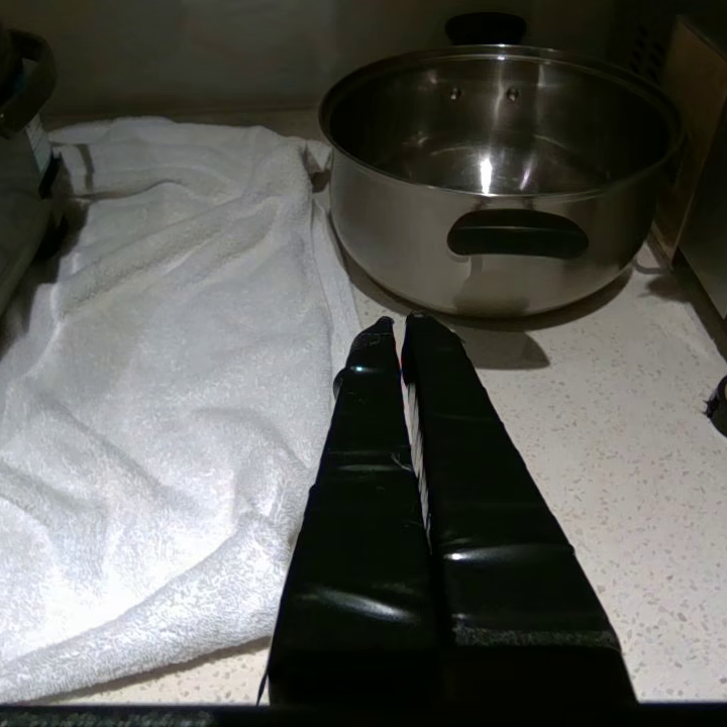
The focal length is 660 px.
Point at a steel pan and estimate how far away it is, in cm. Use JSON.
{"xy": [500, 171], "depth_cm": 55.9}
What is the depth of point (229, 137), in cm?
61.1
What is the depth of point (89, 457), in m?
0.385
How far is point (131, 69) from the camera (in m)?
0.671
